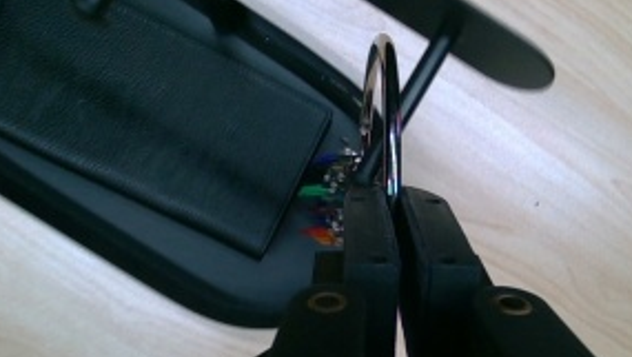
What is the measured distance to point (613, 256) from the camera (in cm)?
29.3

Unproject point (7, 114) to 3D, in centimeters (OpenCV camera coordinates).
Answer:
(-17.0, -3.5, 28.1)

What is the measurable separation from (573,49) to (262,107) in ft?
0.643

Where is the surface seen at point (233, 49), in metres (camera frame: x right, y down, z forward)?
(-0.048, -0.075, 0.293)

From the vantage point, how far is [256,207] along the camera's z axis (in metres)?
0.289

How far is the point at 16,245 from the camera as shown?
29.2cm

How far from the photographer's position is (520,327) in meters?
0.064

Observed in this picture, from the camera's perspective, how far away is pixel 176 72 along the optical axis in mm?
292

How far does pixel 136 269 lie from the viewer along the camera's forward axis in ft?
0.956

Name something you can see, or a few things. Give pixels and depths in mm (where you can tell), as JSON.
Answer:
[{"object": "black oval tray", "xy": [158, 278], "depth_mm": 291}, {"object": "black rack bar", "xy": [415, 1], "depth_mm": 108}, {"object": "metal key ring", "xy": [384, 87]}]

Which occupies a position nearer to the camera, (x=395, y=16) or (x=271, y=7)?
(x=395, y=16)

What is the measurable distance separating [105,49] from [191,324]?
16.8 cm

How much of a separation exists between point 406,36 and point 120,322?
243 millimetres

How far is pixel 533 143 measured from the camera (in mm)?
294

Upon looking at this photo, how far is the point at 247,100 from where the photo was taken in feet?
0.957

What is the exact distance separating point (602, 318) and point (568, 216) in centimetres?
7.1
